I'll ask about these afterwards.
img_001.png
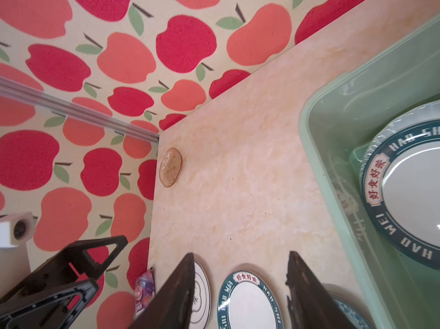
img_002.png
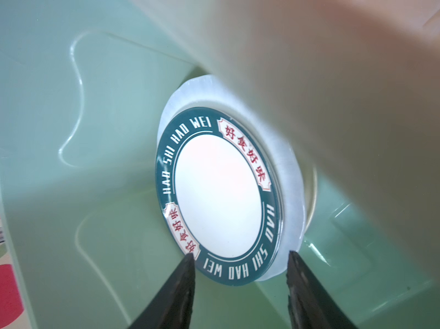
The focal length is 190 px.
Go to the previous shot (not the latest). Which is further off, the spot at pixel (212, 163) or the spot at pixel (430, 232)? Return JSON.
{"value": "spot at pixel (212, 163)"}
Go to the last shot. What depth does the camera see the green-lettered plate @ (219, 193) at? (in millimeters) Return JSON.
{"value_mm": 191}
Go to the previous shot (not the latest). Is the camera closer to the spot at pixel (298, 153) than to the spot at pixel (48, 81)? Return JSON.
{"value": true}
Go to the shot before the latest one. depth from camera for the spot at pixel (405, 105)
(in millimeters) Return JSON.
{"value_mm": 243}
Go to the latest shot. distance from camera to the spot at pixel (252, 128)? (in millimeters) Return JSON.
{"value_mm": 149}
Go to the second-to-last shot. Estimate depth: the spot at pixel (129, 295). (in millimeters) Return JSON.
{"value_mm": 767}
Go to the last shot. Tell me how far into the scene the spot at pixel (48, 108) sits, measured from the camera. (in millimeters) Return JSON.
{"value_mm": 169}
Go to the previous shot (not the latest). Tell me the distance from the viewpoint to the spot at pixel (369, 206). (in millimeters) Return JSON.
{"value_mm": 265}
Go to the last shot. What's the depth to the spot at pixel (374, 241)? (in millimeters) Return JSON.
{"value_mm": 166}
